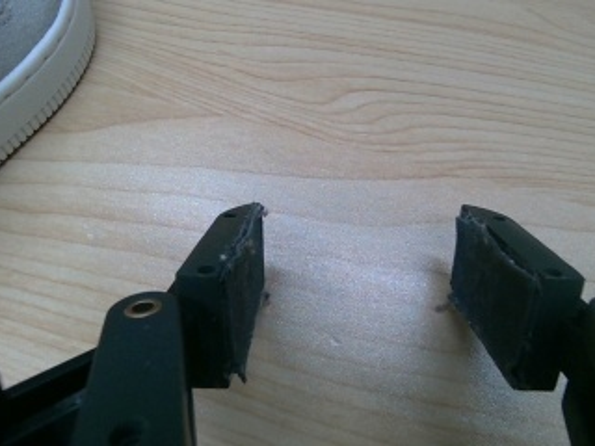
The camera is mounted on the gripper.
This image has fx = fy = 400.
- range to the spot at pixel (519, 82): 0.14 m
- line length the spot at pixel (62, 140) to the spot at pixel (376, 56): 0.11 m
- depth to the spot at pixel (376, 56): 0.15 m
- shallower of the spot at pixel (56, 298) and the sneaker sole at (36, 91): the spot at pixel (56, 298)
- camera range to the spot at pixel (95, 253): 0.12 m
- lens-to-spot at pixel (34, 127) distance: 0.14 m
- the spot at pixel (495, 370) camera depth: 0.09 m
